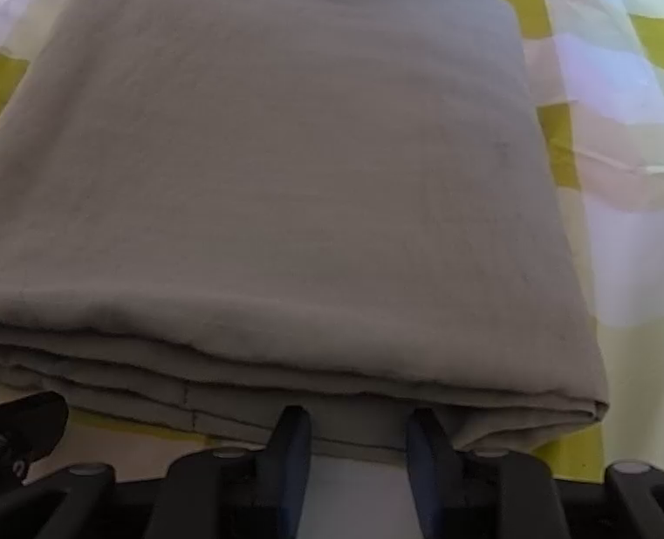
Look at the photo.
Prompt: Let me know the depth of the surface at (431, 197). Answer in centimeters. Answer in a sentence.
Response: Looking through the camera, the surface at (431, 197) is about 19.5 cm away.

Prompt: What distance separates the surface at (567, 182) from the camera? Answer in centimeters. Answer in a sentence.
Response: Measured from the camera, the surface at (567, 182) is 24.2 cm away.

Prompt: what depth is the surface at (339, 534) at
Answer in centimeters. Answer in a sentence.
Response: Along the camera's viewing axis, the surface at (339, 534) is 15.9 cm out.

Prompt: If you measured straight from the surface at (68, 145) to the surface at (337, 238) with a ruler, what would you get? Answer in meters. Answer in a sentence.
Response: The segment joining the surface at (68, 145) and the surface at (337, 238) has a length of 0.096 m.

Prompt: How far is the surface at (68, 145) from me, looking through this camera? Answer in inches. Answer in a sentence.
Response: From where the picture was taken, the surface at (68, 145) is about 7.9 in away.

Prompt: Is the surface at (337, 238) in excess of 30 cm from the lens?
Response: no

